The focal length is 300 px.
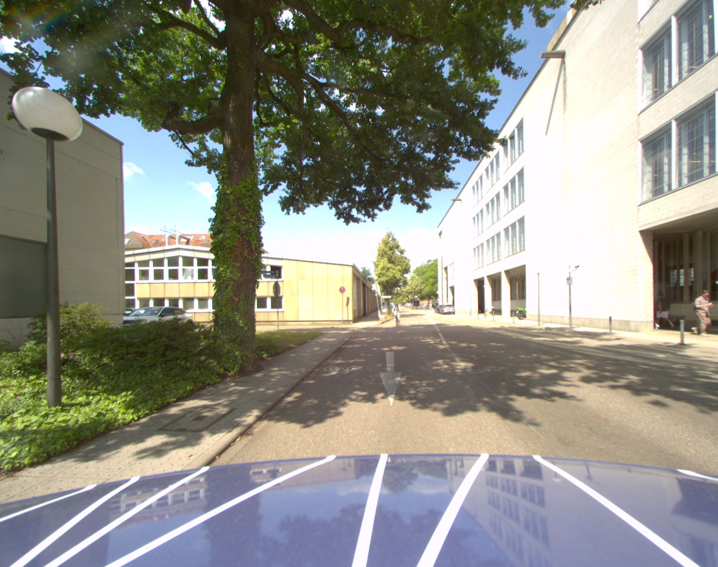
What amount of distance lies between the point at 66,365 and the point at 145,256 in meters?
25.0

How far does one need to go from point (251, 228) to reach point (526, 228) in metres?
24.1

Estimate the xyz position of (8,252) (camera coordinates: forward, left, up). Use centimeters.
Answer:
(930, 968, 81)

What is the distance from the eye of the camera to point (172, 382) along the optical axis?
16.9ft

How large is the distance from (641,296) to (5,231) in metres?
23.0

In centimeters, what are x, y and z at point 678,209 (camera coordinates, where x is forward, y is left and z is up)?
(1106, -1280, 297)

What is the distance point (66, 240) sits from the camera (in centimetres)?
1070

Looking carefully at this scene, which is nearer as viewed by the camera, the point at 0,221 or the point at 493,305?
the point at 0,221

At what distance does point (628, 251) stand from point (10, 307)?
23222 mm

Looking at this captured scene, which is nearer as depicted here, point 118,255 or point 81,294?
point 81,294

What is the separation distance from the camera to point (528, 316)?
77.2 feet

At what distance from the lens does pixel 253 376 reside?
6.33 meters

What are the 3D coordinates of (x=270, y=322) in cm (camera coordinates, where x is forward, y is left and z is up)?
(2502, 710, -326)

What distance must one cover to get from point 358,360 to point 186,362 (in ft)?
14.7

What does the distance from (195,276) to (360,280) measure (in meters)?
15.0

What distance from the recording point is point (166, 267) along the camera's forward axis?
2633 centimetres

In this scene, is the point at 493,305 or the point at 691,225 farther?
the point at 493,305

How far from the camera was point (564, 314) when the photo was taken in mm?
18467

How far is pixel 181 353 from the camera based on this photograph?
5572 mm

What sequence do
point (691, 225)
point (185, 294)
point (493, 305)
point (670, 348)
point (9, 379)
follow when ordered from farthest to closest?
point (493, 305) > point (185, 294) > point (691, 225) > point (670, 348) > point (9, 379)

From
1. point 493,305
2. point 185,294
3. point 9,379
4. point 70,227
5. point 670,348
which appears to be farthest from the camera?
point 493,305

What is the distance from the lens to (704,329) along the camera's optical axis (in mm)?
10614

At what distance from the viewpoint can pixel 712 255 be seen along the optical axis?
12.6 metres
